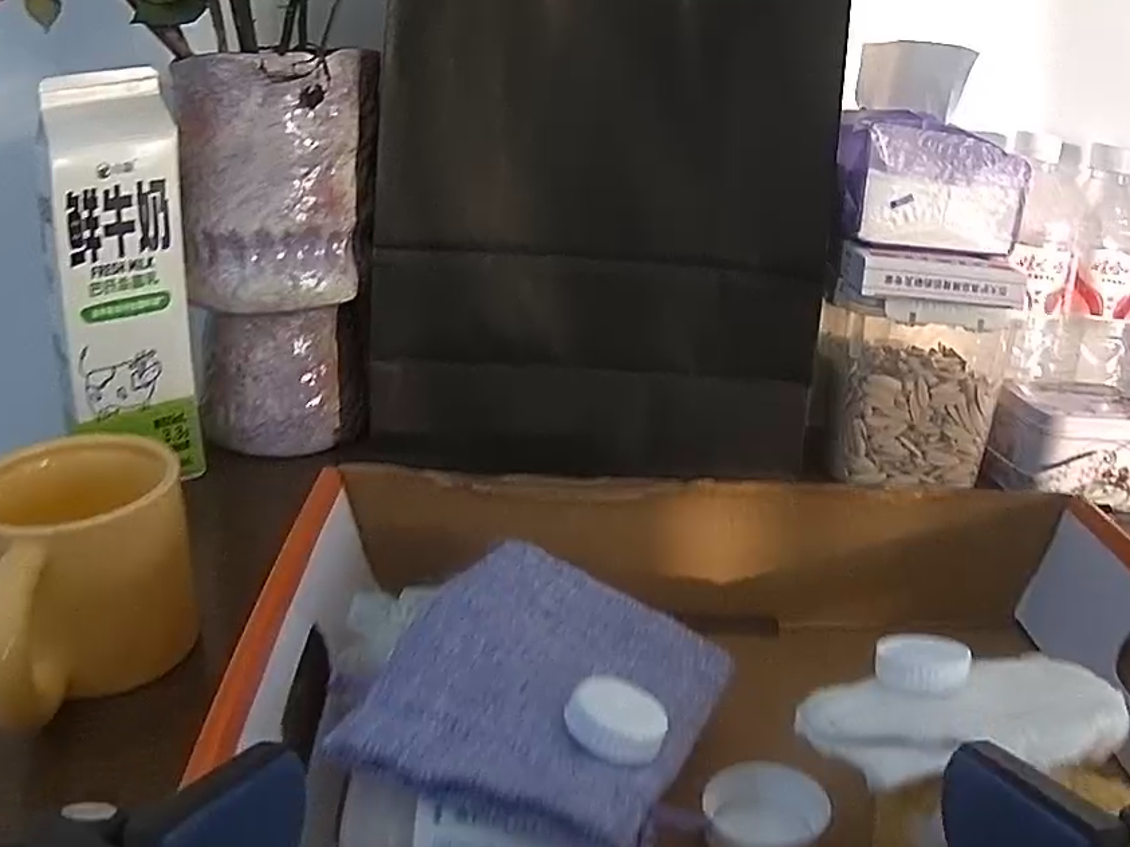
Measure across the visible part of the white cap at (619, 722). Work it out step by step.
Real size ≈ 2.9 cm
Endpoints: (570, 697), (662, 744)
Size in pixels = √((662 - 570)² + (744 - 697)²) = 103 px
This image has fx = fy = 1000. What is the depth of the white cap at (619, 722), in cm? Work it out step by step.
Depth = focal length · real size / size in pixels = 1000 · 2.9 / 103 = 28.2 cm
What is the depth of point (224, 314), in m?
0.54
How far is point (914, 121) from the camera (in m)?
0.50
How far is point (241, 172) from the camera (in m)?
0.49
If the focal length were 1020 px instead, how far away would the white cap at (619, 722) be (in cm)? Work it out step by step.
Depth = focal length · real size / size in pixels = 1020 · 2.9 / 103 = 28.7 cm
